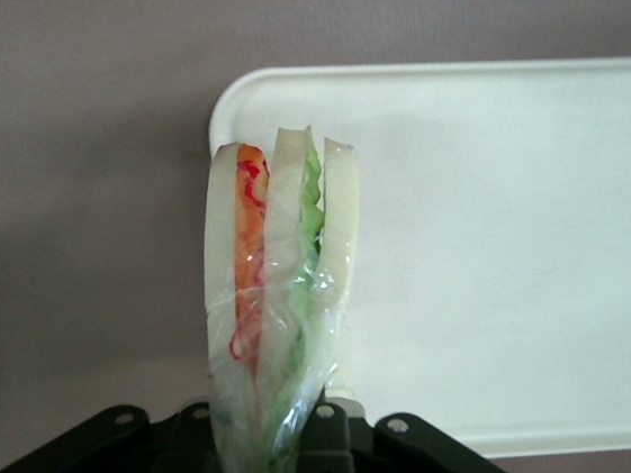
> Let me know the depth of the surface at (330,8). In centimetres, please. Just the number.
22
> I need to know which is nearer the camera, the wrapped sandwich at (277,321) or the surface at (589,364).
wrapped sandwich at (277,321)
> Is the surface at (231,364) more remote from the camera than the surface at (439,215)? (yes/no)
No.
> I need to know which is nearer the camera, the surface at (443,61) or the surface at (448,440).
surface at (448,440)
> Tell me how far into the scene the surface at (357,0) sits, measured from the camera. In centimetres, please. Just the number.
21
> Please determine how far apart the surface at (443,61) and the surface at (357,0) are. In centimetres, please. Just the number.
5
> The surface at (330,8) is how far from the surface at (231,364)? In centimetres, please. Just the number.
18
